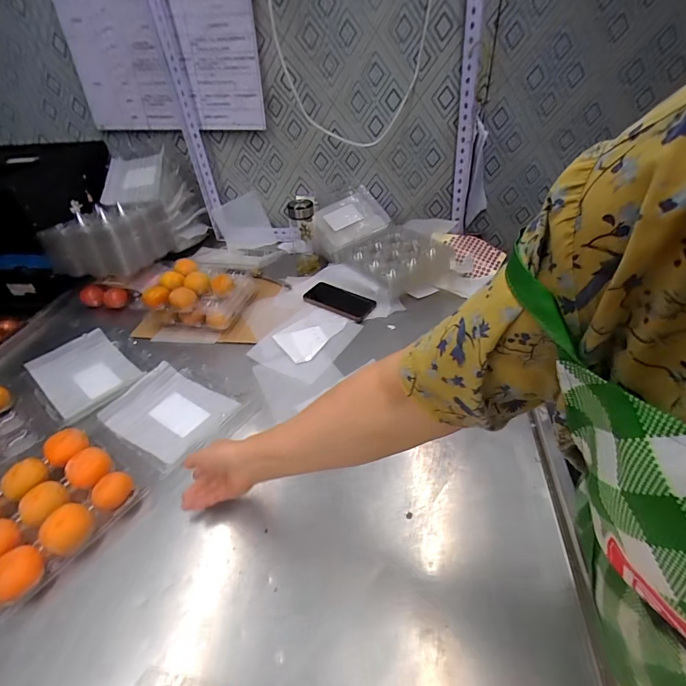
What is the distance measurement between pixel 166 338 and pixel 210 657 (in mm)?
602

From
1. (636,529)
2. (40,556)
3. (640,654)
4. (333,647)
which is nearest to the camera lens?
(636,529)

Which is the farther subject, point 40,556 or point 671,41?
point 671,41

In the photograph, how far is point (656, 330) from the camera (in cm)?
19.0

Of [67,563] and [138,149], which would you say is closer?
[67,563]

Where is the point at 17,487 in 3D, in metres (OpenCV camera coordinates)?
(-0.464, 0.206, 0.553)

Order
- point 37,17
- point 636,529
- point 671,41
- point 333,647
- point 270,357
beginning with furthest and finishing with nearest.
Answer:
1. point 37,17
2. point 671,41
3. point 270,357
4. point 333,647
5. point 636,529

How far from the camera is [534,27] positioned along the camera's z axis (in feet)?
3.019

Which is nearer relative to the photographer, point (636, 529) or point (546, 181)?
point (636, 529)

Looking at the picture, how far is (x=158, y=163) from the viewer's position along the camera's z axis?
1046 millimetres

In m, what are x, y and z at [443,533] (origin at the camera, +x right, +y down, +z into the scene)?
(0.129, 0.246, 0.499)

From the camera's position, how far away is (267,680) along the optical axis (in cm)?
38.8

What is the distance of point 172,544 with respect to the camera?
0.508 m

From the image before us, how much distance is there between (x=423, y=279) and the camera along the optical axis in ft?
2.942

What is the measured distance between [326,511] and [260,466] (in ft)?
0.444

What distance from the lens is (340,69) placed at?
0.947 m

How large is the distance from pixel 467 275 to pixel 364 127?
1.549ft

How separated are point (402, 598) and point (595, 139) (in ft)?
3.915

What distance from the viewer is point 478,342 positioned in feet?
0.855

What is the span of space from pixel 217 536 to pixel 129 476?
0.506ft

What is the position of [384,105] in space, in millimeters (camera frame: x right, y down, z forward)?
(104, -598, 976)

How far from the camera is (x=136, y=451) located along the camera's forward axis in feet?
1.987

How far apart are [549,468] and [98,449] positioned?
2.187ft
